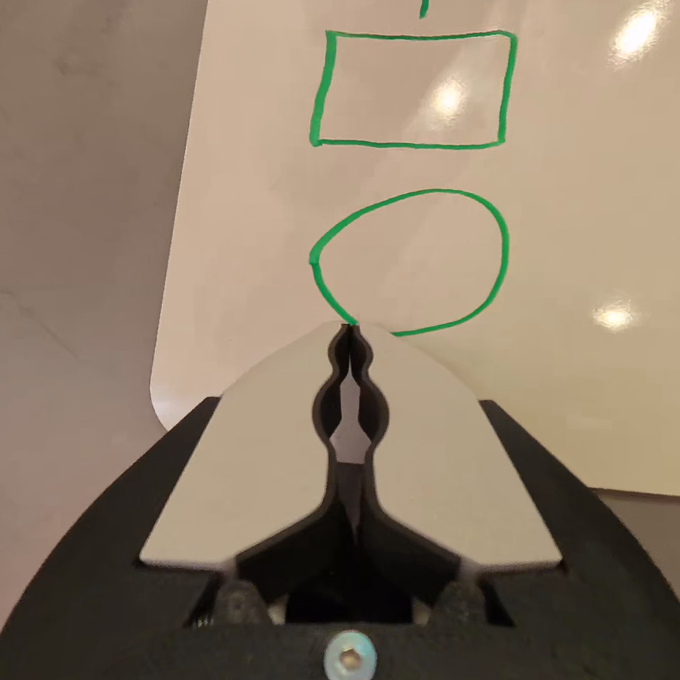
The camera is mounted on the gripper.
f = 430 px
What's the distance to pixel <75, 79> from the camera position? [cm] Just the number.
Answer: 16.4
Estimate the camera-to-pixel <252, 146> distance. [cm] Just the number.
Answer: 15.9
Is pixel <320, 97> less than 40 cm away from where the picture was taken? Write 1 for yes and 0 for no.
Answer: 1
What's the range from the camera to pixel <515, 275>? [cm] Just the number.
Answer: 14.9
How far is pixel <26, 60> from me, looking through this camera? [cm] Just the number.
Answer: 16.6
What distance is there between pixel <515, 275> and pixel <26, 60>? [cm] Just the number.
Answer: 19.3
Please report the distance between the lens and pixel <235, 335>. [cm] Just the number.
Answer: 14.7
